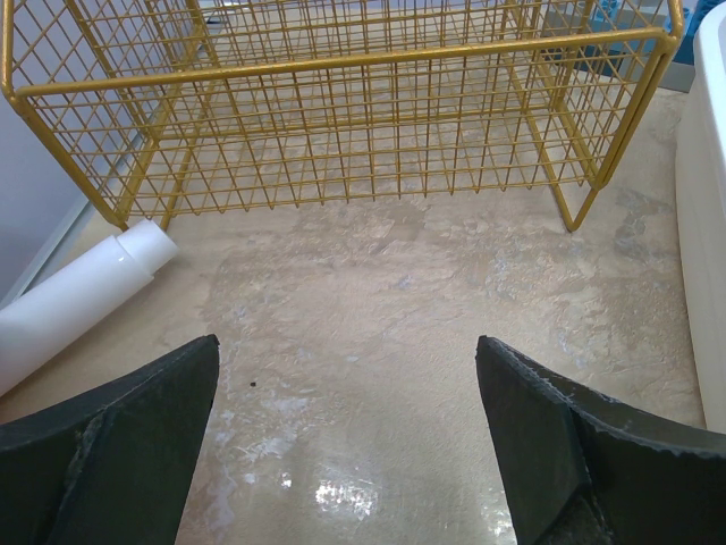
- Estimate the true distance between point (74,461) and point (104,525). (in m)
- 0.019 metres.
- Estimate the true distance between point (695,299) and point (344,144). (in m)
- 0.234 metres.
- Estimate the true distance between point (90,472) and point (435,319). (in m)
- 0.176 metres.
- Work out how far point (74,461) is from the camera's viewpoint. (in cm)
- 7.5 centimetres.
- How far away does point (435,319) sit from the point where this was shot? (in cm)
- 23.3 centimetres.
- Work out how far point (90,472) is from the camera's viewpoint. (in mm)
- 80 millimetres.
